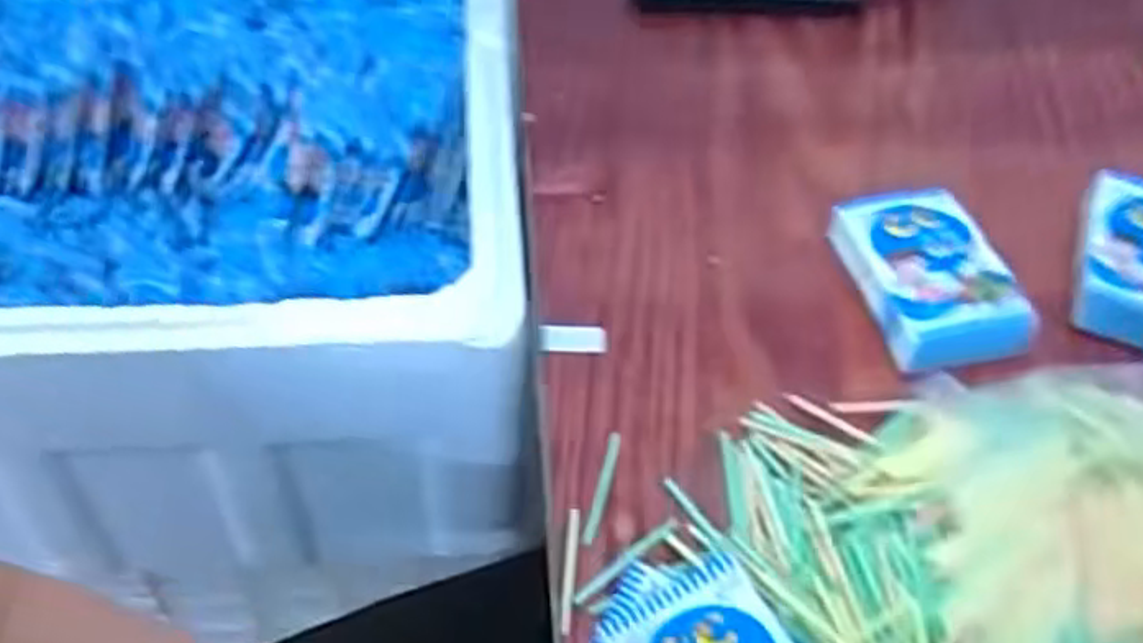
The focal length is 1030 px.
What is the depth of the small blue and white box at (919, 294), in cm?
55.3
